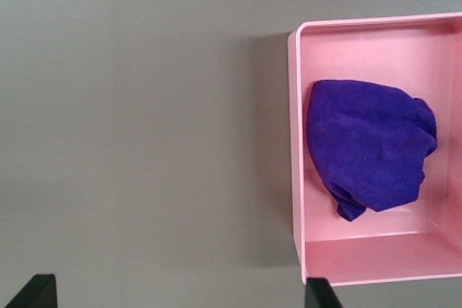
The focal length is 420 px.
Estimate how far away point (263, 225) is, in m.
0.612
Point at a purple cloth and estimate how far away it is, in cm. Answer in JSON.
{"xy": [371, 133], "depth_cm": 55.6}
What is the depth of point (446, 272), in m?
0.523
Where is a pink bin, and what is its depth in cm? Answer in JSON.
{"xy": [449, 59], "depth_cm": 56.5}
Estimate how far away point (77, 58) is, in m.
0.553
